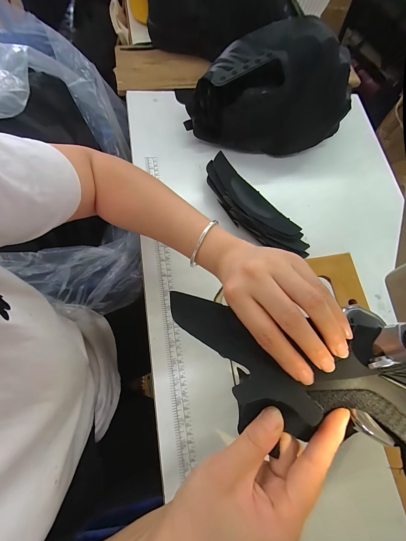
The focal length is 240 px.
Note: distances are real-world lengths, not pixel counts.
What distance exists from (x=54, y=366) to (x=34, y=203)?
6.08 inches

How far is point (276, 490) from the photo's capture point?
16.0 centimetres

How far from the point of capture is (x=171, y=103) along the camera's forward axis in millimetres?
464

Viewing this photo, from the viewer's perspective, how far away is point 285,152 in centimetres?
46.7

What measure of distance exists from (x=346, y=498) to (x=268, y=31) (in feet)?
2.169

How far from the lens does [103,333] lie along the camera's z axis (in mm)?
449

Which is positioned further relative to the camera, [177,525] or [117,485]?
[117,485]

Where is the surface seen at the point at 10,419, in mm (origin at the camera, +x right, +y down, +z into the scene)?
(-157, 122, 196)

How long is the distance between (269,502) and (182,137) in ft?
1.647

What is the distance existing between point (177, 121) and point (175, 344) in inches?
15.81

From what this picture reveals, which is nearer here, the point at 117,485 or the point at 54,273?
the point at 117,485

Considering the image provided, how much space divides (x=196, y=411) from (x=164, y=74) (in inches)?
24.57

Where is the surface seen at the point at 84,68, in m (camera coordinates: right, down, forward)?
(-0.207, -0.353, 0.417)

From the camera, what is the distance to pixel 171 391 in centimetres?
32.8

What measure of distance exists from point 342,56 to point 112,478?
70.8 cm

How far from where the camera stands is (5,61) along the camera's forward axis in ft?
1.252

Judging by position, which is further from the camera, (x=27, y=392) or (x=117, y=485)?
(x=117, y=485)

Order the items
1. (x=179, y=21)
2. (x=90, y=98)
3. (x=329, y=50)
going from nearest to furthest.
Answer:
(x=329, y=50)
(x=90, y=98)
(x=179, y=21)

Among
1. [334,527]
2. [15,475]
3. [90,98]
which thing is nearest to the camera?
[15,475]

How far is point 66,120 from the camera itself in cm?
42.0

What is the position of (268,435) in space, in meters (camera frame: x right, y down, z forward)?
(0.048, 0.120, 0.173)

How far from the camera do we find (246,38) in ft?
1.257

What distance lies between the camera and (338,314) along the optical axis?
0.178 meters
